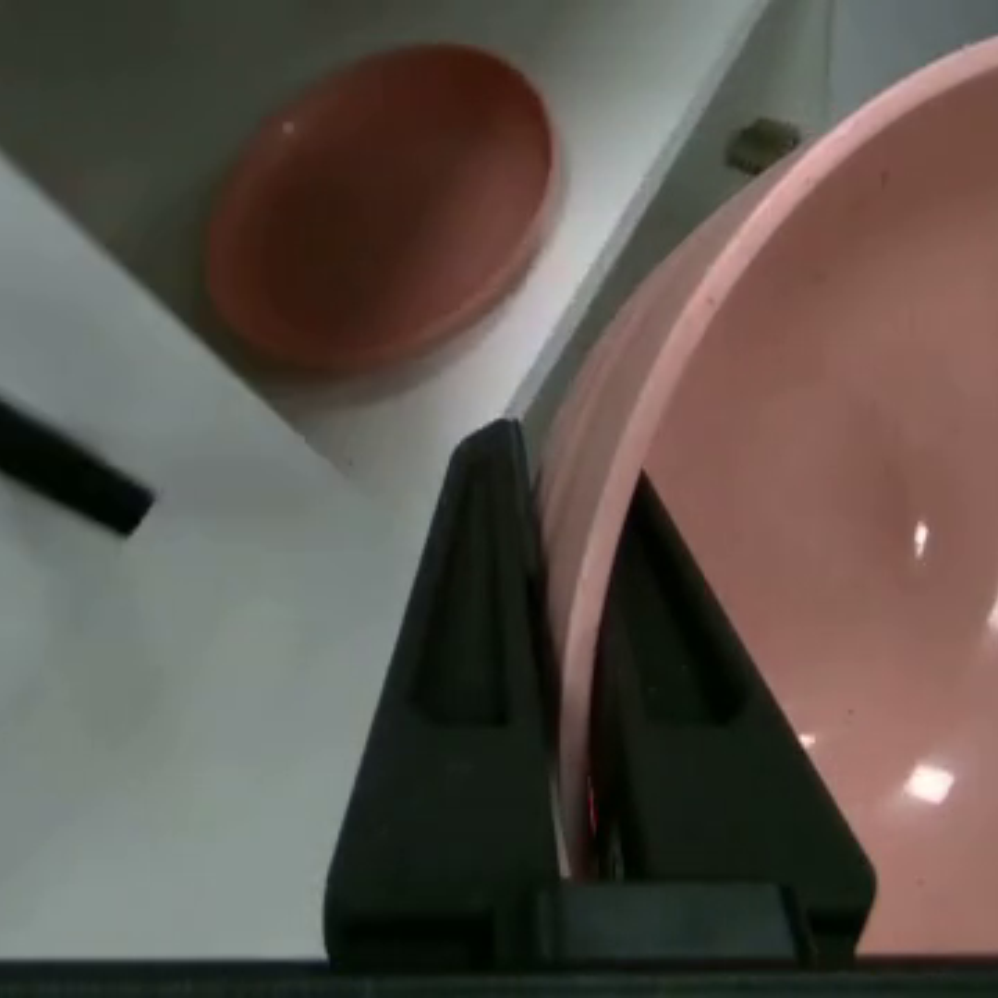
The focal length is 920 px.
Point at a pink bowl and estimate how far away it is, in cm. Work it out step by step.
Location: (381, 212)
Opposite edges: (222, 318), (541, 105)
Size in pixels = sqrt((541 - 222)^2 + (318 - 105)^2) = 384 px
Actual size ≈ 16.4 cm
Depth = focal length * actual size / size in pixels = 920 * 16.4 / 384 = 39.3 cm
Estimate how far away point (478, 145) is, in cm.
39.2
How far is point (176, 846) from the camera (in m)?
0.230
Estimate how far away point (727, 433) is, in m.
0.145
